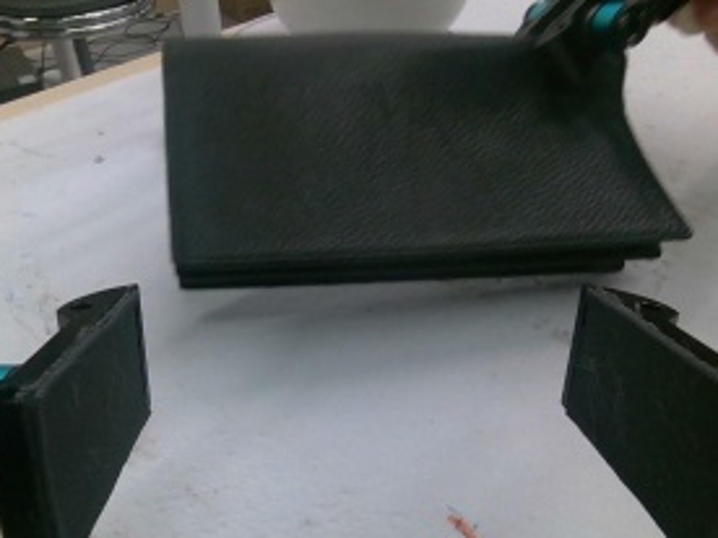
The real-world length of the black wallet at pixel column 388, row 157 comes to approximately 19.1 cm.
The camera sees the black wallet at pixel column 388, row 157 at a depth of 22.2 cm.
